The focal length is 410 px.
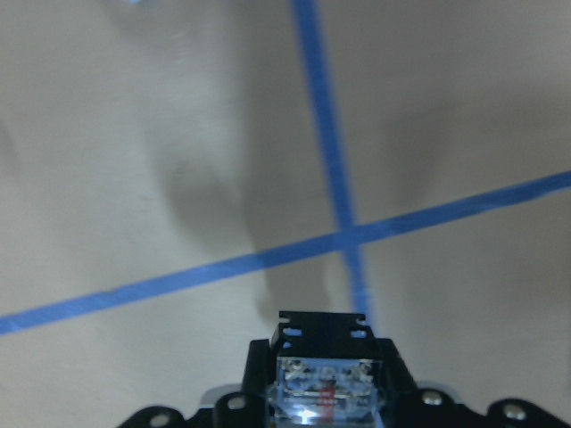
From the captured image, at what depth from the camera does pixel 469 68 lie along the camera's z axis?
0.600ft

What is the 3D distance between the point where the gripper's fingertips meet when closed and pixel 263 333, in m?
0.063

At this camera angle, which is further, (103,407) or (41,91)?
(103,407)

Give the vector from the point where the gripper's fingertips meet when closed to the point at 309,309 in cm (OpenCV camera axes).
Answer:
(-0.1, -0.9, 5.5)

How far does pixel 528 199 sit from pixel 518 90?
54 millimetres

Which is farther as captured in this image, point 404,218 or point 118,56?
point 404,218

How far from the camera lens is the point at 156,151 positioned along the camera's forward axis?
184 millimetres

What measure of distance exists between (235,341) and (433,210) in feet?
0.397

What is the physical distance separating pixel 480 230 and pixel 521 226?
21mm

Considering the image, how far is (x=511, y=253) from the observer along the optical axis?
0.699 feet

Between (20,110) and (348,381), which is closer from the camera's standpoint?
(348,381)

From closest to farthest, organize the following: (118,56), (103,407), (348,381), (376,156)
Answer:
1. (348,381)
2. (118,56)
3. (376,156)
4. (103,407)

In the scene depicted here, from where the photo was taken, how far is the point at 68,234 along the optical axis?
19.3cm

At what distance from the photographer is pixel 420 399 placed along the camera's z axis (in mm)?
109

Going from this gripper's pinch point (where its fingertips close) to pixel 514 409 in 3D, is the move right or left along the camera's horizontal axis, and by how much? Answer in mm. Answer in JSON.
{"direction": "right", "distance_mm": 41}

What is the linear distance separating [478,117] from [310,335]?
128 millimetres

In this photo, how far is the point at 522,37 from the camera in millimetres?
180

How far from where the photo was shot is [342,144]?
189mm

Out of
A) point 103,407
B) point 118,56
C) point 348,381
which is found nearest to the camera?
point 348,381

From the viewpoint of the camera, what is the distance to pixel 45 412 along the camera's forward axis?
8.77 inches

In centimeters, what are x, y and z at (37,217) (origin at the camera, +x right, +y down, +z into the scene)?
(-11.5, 0.1, 18.9)

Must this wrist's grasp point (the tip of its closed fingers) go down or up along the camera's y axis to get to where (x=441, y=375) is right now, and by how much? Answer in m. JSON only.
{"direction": "down", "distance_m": 0.034}

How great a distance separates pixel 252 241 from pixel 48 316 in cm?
10.9

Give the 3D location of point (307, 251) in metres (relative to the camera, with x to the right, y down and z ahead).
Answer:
(0.010, 0.017, 0.205)

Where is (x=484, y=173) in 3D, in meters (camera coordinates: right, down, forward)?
(0.095, -0.020, 0.199)

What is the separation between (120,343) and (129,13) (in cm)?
15.6

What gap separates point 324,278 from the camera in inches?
8.27
